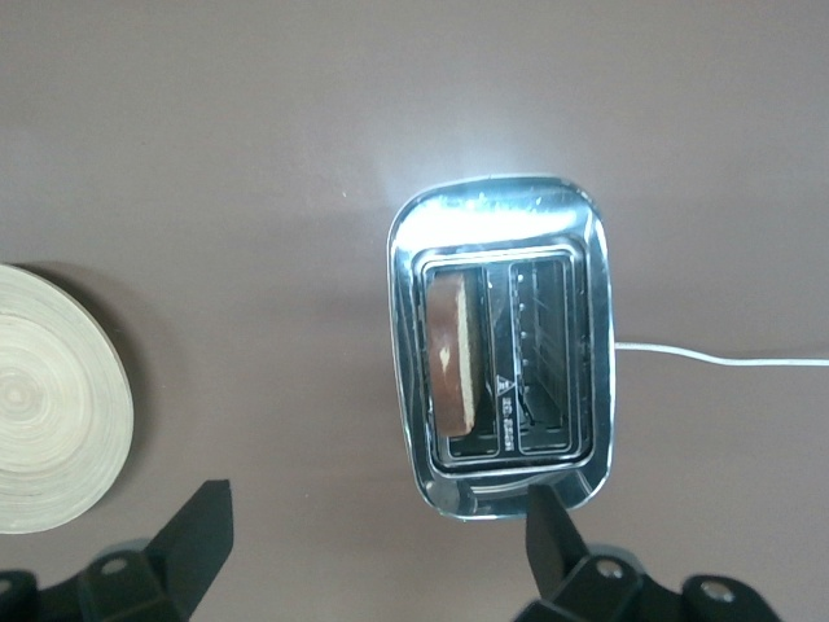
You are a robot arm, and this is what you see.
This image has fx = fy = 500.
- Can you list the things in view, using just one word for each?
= toaster, bread, disc, cord, gripper
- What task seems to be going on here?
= Putting bread in a toaster
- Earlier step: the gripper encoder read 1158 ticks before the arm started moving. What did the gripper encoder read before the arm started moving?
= The gripper encoder read 1158 ticks.
- The toaster @ (518, 233) sideways from the fingers: how far? I need it in inches. Number only. Count right as positive.
= +3.2
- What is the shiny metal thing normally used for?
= It is normally used to brown slices of bread with heat.
- Teleop question: on the wrist feed, do I drive up or down to aim at the toaster @ (518, 233)?
= up
- Report the distance the toaster @ (518, 233) lies ahead of the fingertips along the gripper's heading. I need it in inches. Number only.
= 7.3
